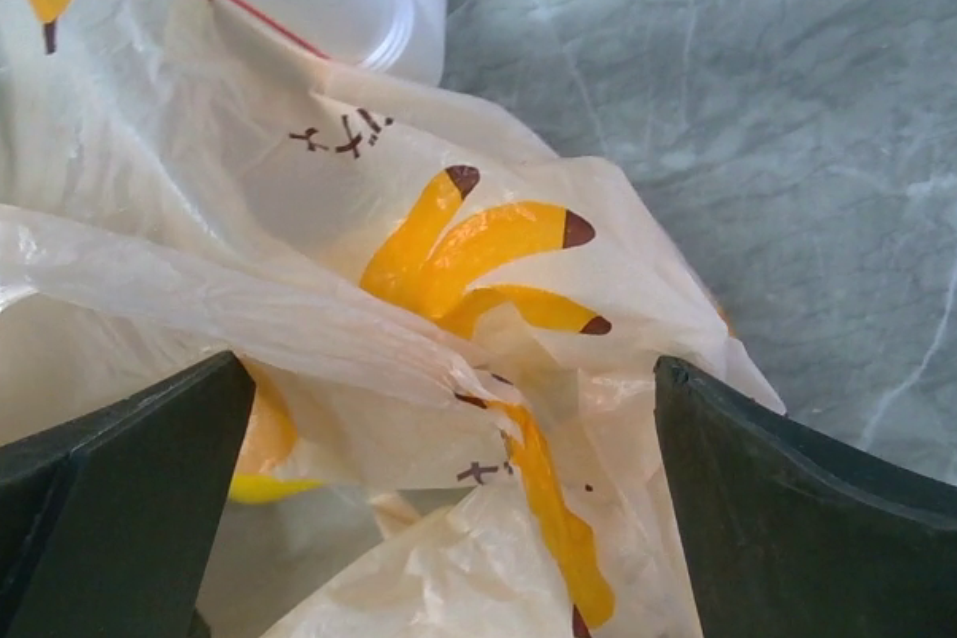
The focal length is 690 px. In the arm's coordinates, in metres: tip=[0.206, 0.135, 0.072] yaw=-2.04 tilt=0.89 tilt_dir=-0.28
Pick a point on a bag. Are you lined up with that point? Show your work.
Bag: pixel (266, 288)
Spot straight below the gripper: (448, 371)
Error right in the picture ~ -0.034 m
Error up in the picture ~ 0.018 m
Picture right, in the arm's axes = (cos(yaw), sin(yaw)) = (cos(-2.04), sin(-2.04)) = (-0.452, -0.892)
Picture up, in the arm's axes = (-sin(yaw), cos(yaw)) = (0.892, -0.452)
Move = error right * picture right + error up * picture up = -0.034 * (-0.452, -0.892) + 0.018 * (0.892, -0.452) = (0.031, 0.022) m
Target = tip + move = (0.206, 0.135) + (0.031, 0.022) = (0.237, 0.157) m
Length of the move = sqrt(0.031**2 + 0.022**2) = 0.038 m
Lined up (within 0.02 m)? 0.038 >= 0.02, so no
